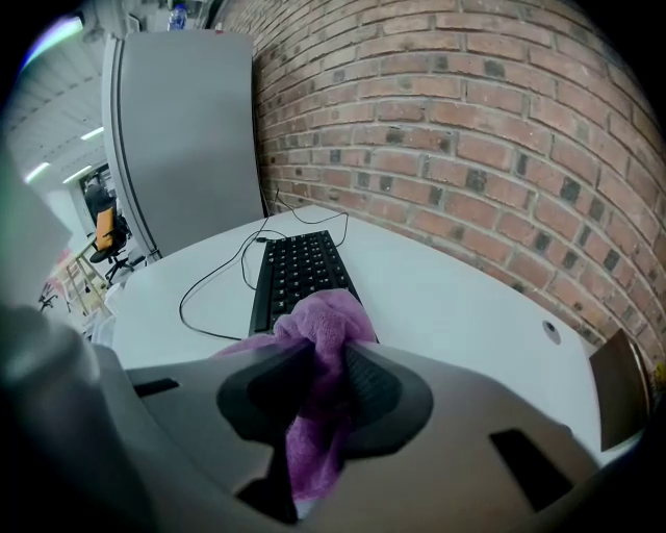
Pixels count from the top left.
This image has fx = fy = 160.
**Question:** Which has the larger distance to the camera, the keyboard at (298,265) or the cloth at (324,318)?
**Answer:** The keyboard, by depth.

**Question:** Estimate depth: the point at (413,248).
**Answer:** It's roughly 331 millimetres from the lens.

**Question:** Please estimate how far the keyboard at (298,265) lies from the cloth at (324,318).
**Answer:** That's roughly 137 millimetres.

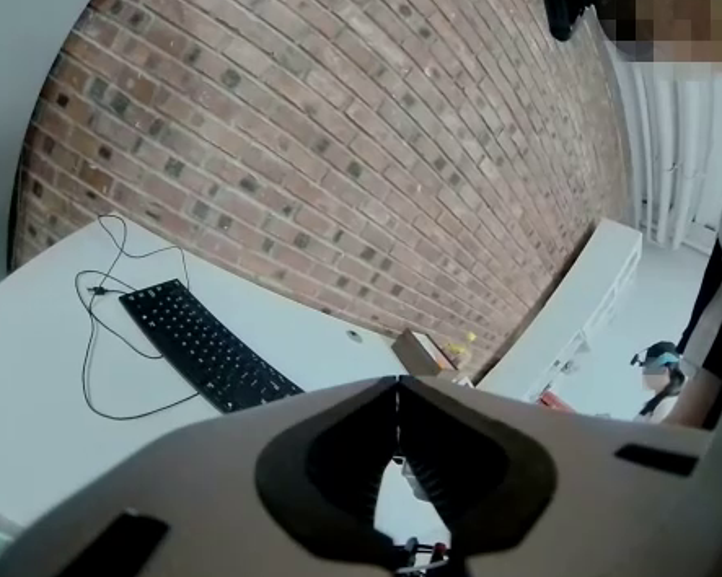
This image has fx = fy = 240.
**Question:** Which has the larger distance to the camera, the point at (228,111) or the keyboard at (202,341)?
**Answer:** The point at (228,111), by depth.

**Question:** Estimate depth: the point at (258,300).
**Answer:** It's roughly 624 millimetres from the lens.

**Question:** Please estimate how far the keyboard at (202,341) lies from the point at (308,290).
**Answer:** That's roughly 396 millimetres.

